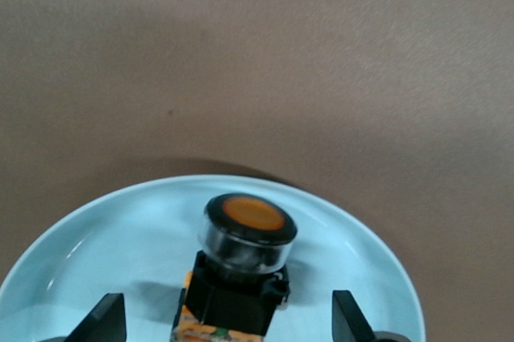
In the wrist camera image, the vertical offset of the glossy pale-blue plate at (94,252) from the gripper's pointing line is 0.025 metres up.
To line the gripper up with the glossy pale-blue plate at (94,252), it needs to move 0.058 metres to the left.
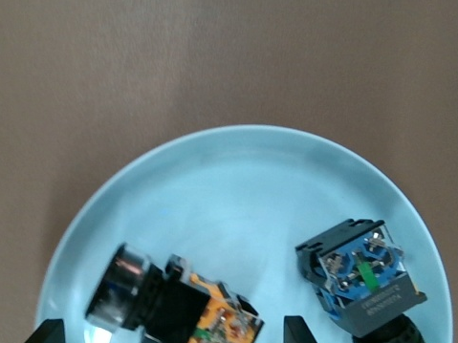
In the wrist camera image, the vertical offset of the switch at (178,319) from the gripper's pointing line is 0.009 metres up.
